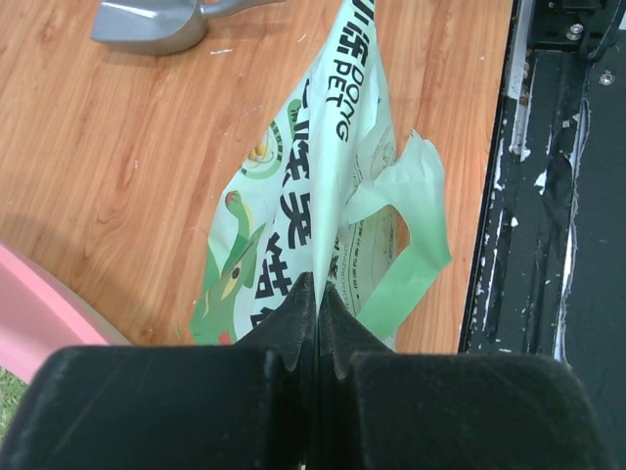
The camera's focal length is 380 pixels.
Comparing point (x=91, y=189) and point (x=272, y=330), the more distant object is point (x=91, y=189).
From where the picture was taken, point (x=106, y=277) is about 385 millimeters away.
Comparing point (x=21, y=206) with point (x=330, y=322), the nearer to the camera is point (x=330, y=322).
